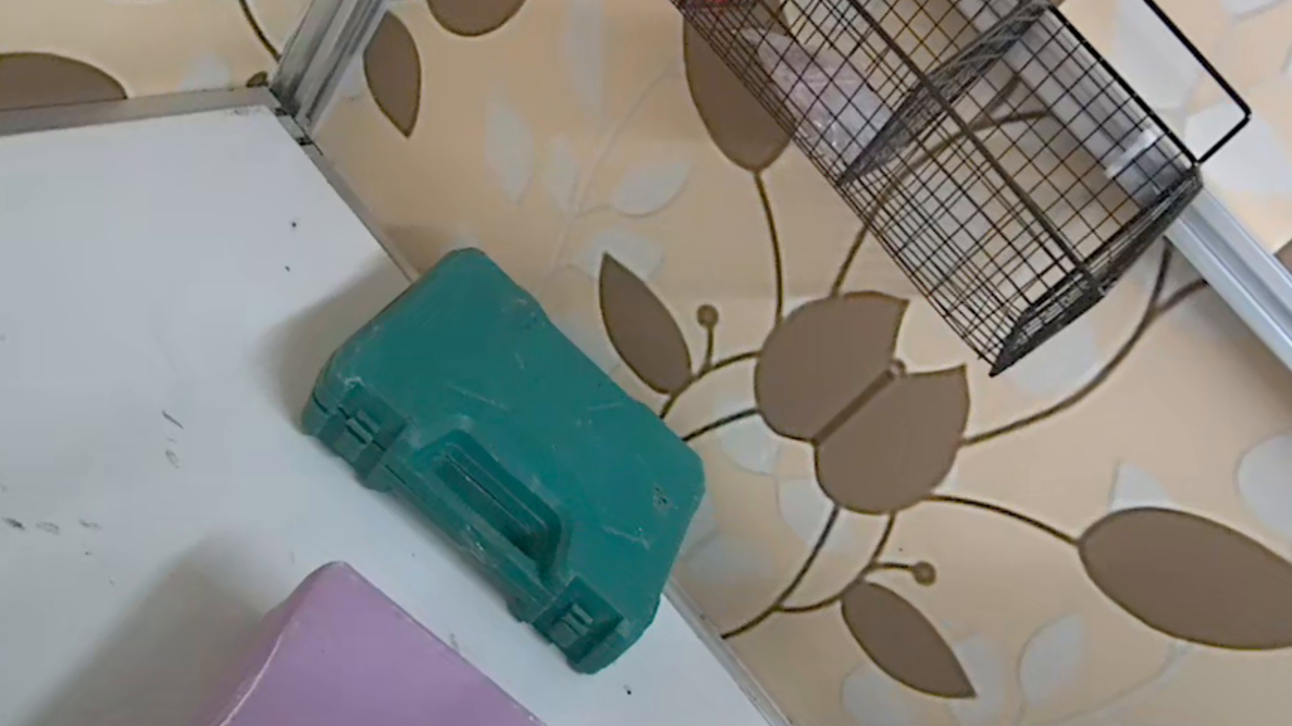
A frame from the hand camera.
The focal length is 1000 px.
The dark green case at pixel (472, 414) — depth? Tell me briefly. The dark green case at pixel (472, 414) appears at a camera distance of 0.617 metres.
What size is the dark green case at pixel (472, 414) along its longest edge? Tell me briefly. Taking its longest dimension, the dark green case at pixel (472, 414) measures about 0.240 metres.
